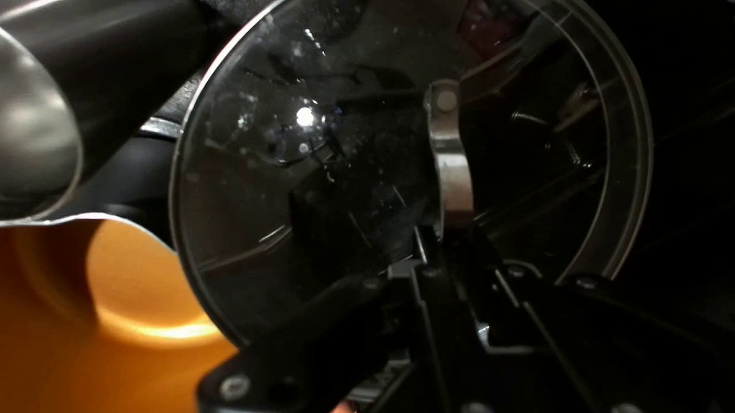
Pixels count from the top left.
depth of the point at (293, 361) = 0.09 metres.
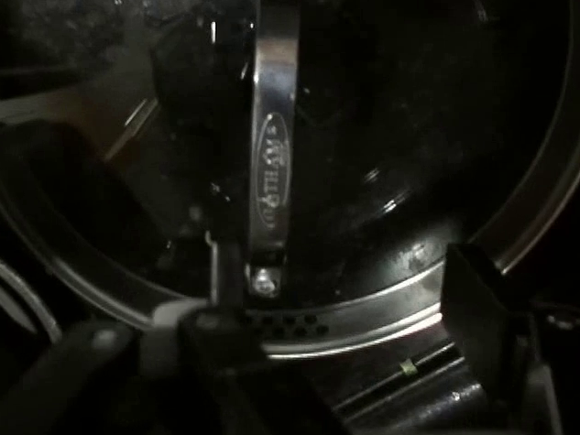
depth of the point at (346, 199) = 0.29 metres.
